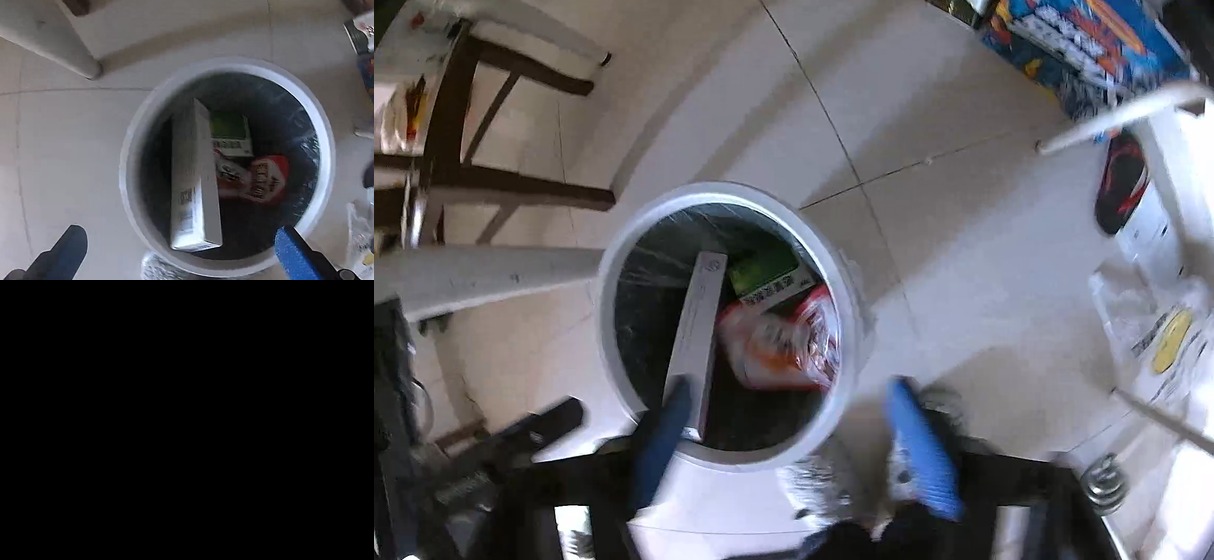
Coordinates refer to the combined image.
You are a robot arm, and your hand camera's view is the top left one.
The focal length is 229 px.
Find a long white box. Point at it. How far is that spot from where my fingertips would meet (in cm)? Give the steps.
Where the fingertips would meet: at (178, 220), depth ≈ 13.1 cm
Long white box: at (197, 183), depth ≈ 24.2 cm
Forward = object depth - fingertip depth = 24.2 - 13.1 = 11.1 cm
Right of the fingertips ≈ 2.0 cm
Down from the fingertips ≈ -1.1 cm
Straight-line distance = √(forward² + right² + down²) = √(11.1² + 2.0² + (-1.1)²) = 11.3 cm
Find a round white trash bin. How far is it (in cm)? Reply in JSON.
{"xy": [137, 116], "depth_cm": 22.5}
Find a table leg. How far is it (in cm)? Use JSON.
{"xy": [55, 30], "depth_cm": 19.7}
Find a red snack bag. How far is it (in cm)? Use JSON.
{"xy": [264, 179], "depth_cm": 34.3}
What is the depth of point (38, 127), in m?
0.46
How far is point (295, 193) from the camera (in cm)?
28.9
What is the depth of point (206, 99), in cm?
30.6
